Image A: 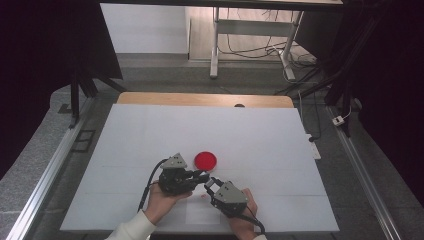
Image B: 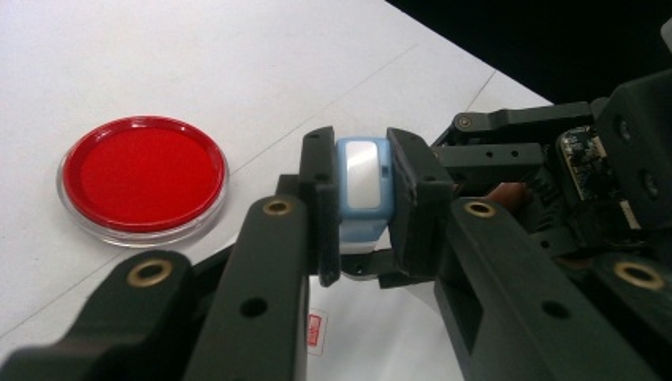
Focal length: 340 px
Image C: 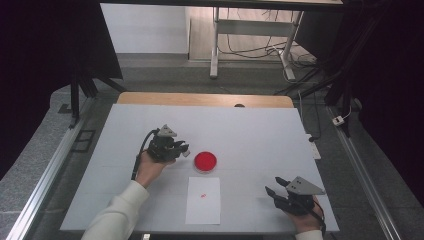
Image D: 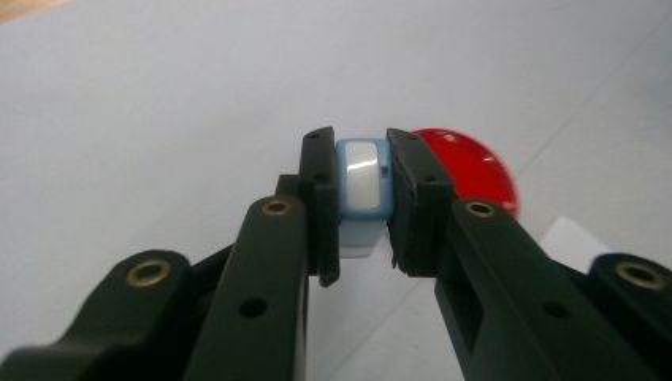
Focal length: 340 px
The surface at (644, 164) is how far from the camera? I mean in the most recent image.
Approx. 22.2 centimeters.
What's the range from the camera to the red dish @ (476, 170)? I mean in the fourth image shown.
Approx. 18.9 centimeters.
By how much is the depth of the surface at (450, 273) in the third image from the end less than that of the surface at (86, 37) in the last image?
14.2 centimeters.
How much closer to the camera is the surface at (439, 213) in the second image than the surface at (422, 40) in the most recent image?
17.3 centimeters.
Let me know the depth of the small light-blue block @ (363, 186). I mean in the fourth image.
Approx. 10.3 centimeters.
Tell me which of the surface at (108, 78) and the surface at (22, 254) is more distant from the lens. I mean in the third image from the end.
The surface at (108, 78).
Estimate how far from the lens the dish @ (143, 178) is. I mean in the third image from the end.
Approx. 17.6 centimeters.
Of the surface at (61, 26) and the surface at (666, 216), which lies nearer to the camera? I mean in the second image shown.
The surface at (666, 216).
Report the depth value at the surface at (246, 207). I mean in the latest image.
Approx. 17.8 centimeters.
